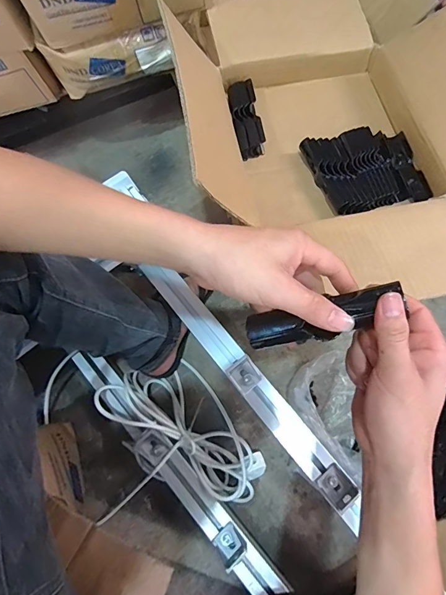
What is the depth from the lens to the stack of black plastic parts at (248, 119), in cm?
60.8
